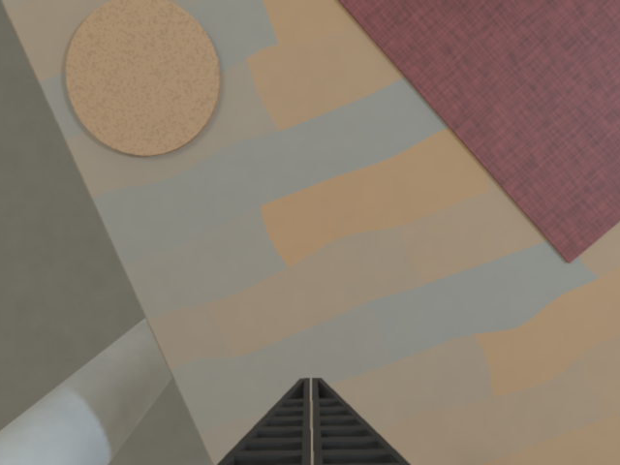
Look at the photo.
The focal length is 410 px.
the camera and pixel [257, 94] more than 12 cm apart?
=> yes
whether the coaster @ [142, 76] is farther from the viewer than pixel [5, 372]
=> no
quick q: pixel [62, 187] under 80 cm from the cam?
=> no
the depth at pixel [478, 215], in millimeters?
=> Maybe 242 mm.
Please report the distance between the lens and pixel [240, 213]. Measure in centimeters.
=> Estimated at 24.4 cm.
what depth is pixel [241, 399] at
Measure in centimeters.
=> The camera is 25.6 cm from pixel [241, 399].
